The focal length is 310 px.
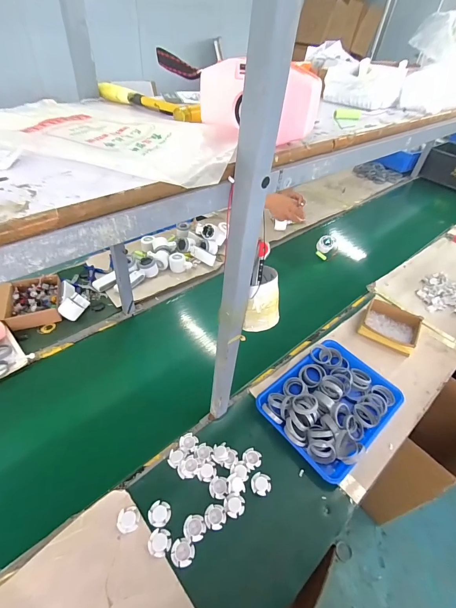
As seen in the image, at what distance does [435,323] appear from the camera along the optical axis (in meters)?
1.042

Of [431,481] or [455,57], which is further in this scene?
[431,481]

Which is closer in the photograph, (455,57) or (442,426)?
(455,57)

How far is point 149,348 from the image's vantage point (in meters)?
0.954

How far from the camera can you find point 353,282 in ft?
3.644

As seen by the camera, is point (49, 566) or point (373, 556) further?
point (373, 556)

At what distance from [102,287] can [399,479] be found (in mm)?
1194

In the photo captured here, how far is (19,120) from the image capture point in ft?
1.230

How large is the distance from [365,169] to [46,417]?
2.006 meters

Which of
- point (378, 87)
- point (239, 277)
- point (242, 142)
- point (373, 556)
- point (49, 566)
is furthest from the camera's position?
point (373, 556)

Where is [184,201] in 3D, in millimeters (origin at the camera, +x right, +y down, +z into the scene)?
(-46, -109, 328)

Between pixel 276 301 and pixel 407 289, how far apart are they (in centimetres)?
84.0

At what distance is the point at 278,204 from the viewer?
3.885 ft

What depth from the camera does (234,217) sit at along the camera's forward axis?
0.383m

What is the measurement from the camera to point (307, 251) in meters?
1.237

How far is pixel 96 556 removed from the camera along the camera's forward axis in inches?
21.19

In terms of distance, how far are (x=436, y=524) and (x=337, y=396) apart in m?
0.994

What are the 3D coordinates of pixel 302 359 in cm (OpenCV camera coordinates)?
(20.7, 15.4, 86.0)

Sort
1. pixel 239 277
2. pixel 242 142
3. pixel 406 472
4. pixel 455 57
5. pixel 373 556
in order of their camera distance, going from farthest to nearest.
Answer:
pixel 373 556 > pixel 406 472 > pixel 455 57 > pixel 239 277 > pixel 242 142

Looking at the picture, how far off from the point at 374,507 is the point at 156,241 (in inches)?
50.92

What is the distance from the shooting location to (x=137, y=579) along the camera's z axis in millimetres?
523

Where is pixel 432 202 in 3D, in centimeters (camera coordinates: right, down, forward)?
(121.4, -60.1, 183.4)

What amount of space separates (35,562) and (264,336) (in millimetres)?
813
